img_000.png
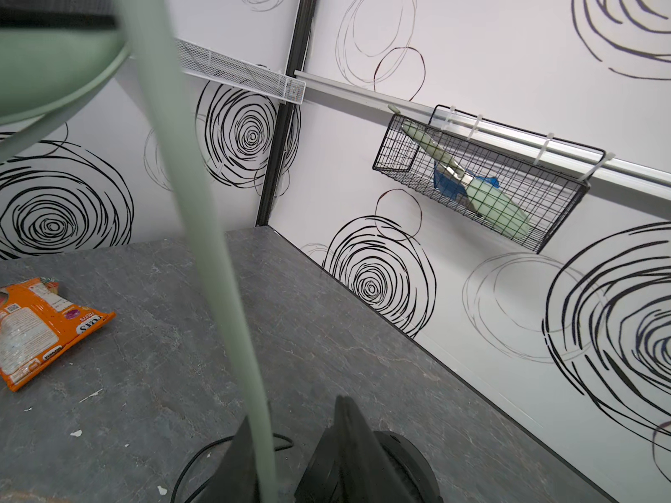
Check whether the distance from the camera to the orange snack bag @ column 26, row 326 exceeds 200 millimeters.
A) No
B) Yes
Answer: B
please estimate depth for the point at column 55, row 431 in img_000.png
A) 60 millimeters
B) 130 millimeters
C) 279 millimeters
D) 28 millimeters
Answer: C
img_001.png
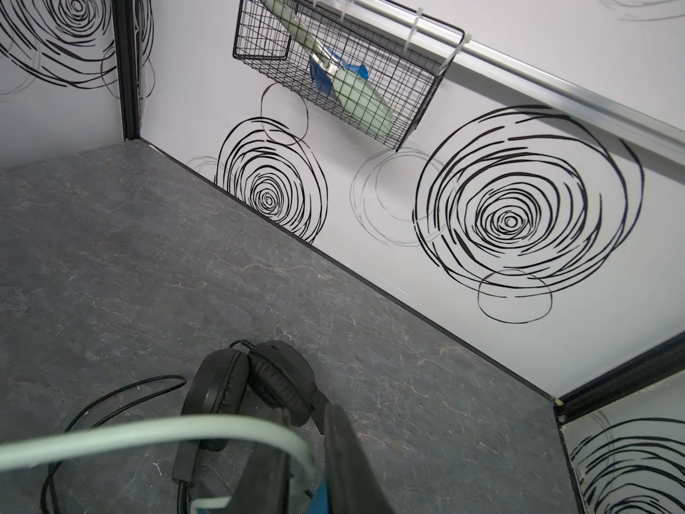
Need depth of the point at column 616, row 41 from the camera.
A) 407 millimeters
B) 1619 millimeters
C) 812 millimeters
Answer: A
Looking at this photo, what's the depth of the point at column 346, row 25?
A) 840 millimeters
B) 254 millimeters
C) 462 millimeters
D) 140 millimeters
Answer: C
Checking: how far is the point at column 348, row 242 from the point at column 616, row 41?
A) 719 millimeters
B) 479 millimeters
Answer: B
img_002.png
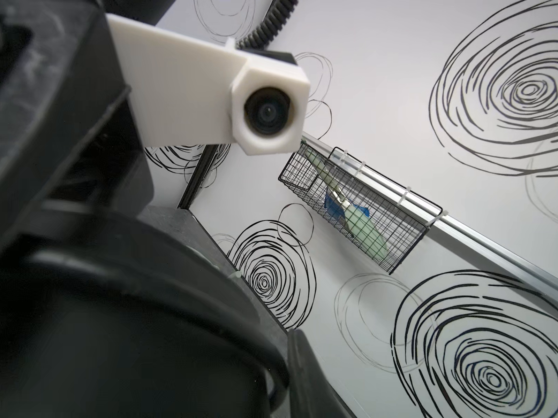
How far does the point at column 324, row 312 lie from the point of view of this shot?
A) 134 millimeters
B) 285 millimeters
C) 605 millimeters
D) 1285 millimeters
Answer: C
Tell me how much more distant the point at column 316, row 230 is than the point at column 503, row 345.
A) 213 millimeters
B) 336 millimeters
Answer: A
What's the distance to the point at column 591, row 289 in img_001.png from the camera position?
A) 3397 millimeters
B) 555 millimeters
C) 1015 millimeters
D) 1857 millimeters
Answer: B
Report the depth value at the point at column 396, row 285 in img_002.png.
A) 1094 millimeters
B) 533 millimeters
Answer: B
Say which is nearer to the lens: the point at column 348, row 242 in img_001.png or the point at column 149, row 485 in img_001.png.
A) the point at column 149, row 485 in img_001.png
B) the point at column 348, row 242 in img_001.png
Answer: A
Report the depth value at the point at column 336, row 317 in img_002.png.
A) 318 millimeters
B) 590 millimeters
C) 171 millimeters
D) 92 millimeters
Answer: B
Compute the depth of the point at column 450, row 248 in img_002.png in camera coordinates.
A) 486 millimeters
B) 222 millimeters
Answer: A
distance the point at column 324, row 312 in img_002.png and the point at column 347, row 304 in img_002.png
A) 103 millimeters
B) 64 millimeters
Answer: B
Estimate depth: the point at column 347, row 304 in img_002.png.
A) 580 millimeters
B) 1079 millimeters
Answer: A
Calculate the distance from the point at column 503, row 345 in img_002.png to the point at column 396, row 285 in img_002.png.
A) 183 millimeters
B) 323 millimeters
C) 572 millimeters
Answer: A
